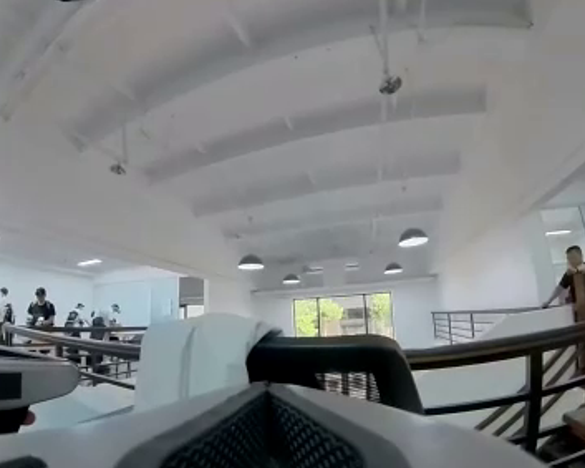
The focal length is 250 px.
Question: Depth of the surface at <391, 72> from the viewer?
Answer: 2.70m or so.

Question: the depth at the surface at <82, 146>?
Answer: The camera is 3.03m from the surface at <82, 146>.

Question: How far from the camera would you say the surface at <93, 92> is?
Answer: Roughly 2.30m.

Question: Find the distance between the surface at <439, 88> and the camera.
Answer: Maybe 2.88m.

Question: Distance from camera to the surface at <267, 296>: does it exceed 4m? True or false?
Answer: true

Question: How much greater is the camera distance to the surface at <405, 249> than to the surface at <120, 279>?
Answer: The surface at <405, 249> is farther by 1.12m.

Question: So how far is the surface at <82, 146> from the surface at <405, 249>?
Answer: That's roughly 7.60m.

